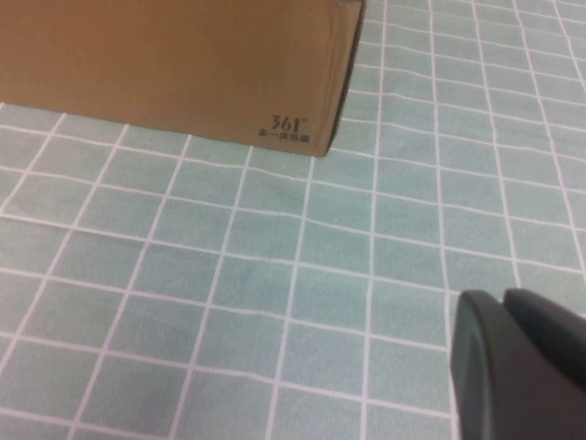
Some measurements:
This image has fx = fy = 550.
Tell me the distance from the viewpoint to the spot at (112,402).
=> 29.9 centimetres
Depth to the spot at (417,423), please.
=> 30.8 centimetres
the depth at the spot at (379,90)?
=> 49.8 centimetres
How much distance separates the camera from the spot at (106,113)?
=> 41.8 centimetres
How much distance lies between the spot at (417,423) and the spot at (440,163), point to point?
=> 21.6 centimetres
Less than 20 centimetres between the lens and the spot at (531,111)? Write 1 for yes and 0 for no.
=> 0
